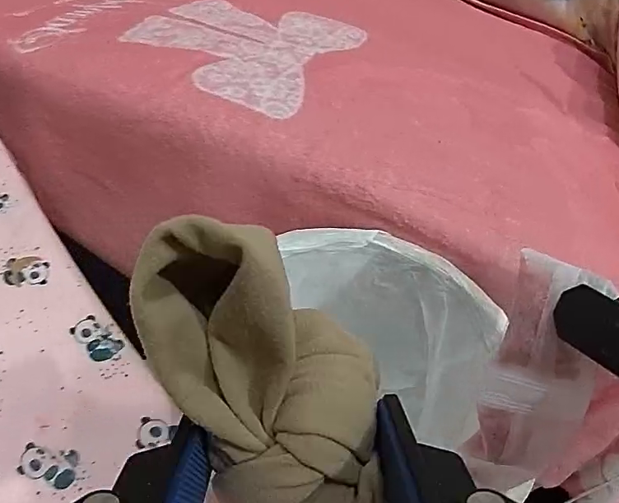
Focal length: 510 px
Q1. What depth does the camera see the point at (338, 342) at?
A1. The depth is 11.4 centimeters.

